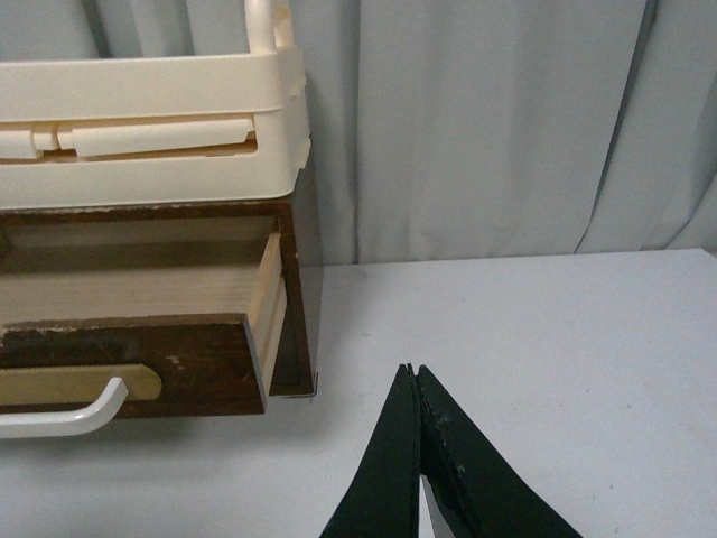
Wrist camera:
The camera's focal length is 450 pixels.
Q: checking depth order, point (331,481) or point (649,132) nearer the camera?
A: point (331,481)
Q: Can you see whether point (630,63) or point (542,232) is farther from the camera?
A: point (542,232)
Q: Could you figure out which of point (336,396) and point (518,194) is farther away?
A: point (518,194)
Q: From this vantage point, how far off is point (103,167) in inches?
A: 13.2
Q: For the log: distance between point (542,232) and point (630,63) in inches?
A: 9.7
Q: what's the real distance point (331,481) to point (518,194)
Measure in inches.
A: 18.4
